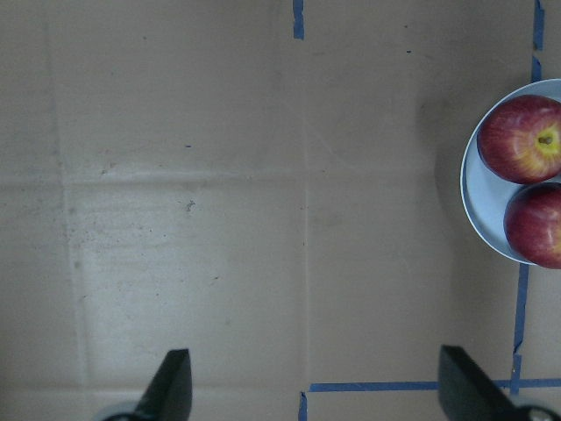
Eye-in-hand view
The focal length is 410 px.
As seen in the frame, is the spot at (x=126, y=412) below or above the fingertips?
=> below
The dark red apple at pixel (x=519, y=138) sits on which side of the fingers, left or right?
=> right
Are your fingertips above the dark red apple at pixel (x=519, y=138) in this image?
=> no
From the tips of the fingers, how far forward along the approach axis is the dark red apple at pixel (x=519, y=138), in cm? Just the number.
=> 19.3
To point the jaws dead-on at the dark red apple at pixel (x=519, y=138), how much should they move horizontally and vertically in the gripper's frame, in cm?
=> 18.5 to the right, 10.0 up
